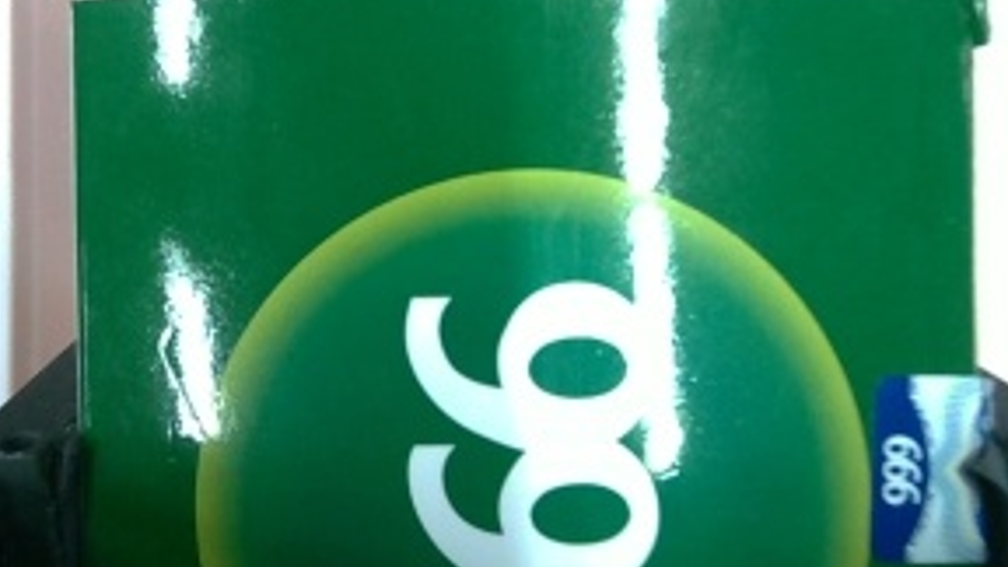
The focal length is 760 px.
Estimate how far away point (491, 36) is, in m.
0.064
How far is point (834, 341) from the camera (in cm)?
6.6
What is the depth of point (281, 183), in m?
0.065
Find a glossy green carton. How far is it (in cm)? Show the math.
Pixel: (530, 313)
Opposite edges: (82, 343), (971, 343)
Span in pixels = 971 - 82 = 889 px
Real span ≈ 7.8 cm
Distance from the camera = focal length * real span / span in pixels = 760 * 7.8 / 889 = 6.7 cm
